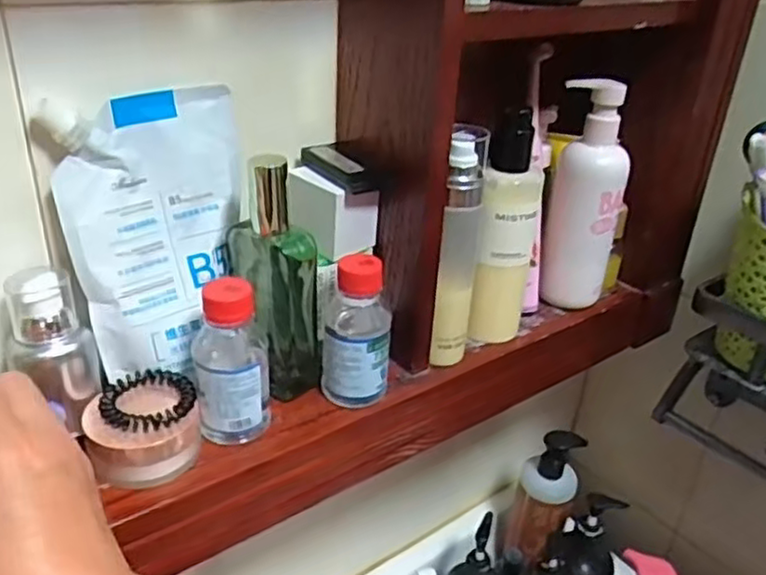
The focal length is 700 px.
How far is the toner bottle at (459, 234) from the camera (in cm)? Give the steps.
Endpoints: (470, 132), (447, 367)
Actual size ≈ 16.3 cm
Size in the image = sqrt((470 - 447)^2 + (367 - 132)^2) = 236 px
Depth = focal length * actual size / size in the image = 700 * 16.3 / 236 = 48.3 cm
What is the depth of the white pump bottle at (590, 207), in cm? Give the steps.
Endpoints: (603, 77), (569, 309)
Actual size ≈ 19.2 cm
Size in the image = sqrt((603 - 569)^2 + (309 - 77)^2) = 234 px
Depth = focal length * actual size / size in the image = 700 * 19.2 / 234 = 57.4 cm
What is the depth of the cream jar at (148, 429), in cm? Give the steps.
Endpoints: (81, 427), (200, 427)
Actual size ≈ 7.0 cm
Size in the image = 200 - 81 = 119 px
Depth = focal length * actual size / size in the image = 700 * 7.0 / 119 = 41.2 cm
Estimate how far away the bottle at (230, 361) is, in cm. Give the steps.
Endpoints: (220, 277), (242, 443)
Actual size ≈ 10.2 cm
Size in the image = sqrt((242 - 220)^2 + (443 - 277)^2) = 167 px
Depth = focal length * actual size / size in the image = 700 * 10.2 / 167 = 42.8 cm
